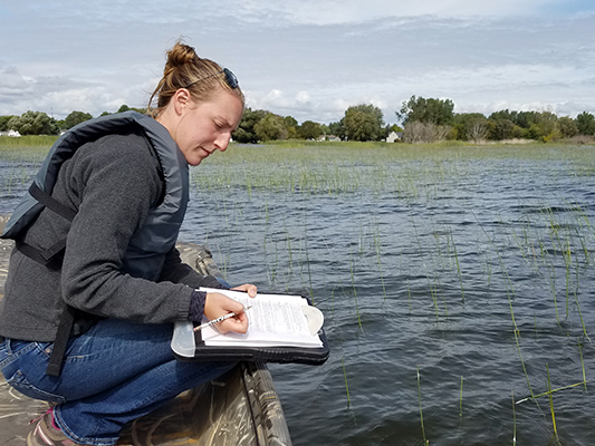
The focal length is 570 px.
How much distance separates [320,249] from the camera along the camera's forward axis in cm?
836

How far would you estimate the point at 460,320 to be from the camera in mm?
5493

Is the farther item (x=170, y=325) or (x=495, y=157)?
(x=495, y=157)

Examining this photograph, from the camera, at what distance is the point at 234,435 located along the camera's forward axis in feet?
7.55

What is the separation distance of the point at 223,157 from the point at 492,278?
2272 centimetres

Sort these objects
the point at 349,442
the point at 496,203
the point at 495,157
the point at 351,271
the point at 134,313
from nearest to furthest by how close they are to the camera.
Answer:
the point at 134,313 < the point at 349,442 < the point at 351,271 < the point at 496,203 < the point at 495,157

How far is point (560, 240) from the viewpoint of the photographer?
853 centimetres

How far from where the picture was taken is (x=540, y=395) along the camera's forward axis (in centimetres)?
375

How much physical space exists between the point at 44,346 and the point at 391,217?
9285 mm

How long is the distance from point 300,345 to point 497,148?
164 ft

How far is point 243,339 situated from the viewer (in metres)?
2.21

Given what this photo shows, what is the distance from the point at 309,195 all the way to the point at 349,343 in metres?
9.54

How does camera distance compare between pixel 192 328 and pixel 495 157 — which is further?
pixel 495 157

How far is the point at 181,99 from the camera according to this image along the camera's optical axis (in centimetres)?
236

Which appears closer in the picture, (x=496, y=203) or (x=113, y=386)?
(x=113, y=386)

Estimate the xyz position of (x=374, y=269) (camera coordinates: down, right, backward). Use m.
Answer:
(0.59, 0.99, -7.29)

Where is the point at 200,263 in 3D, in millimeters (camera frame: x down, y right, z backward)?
(294, -702, -4114)

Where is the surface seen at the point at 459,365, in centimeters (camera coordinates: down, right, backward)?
(114, 130, -455)

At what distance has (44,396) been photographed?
2.36 meters

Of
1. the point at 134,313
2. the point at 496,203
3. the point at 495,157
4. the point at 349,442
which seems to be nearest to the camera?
the point at 134,313

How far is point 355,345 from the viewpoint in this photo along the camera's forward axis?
16.3 ft

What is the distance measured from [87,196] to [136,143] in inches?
11.3

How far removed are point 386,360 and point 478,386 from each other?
2.48 feet
